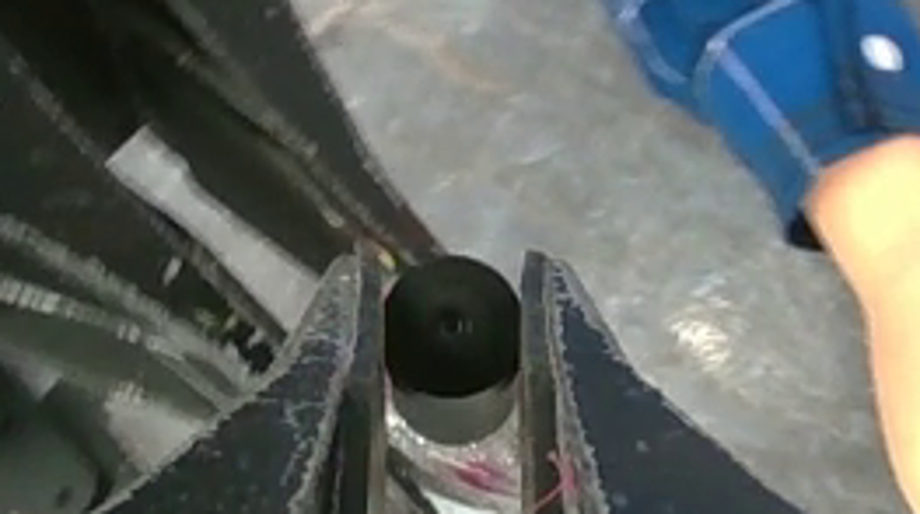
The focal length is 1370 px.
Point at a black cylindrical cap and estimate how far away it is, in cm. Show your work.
Location: (456, 316)
Opposite edges: (453, 257), (453, 442)
Size in pixels = 442 − 257 = 185 px
Actual size ≈ 2.0 cm
Depth = focal length × actual size ÷ size in pixels = 1370 × 2.0 ÷ 185 = 14.8 cm
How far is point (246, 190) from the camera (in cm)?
20.5
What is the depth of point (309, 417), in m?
0.099
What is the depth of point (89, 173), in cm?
16.3
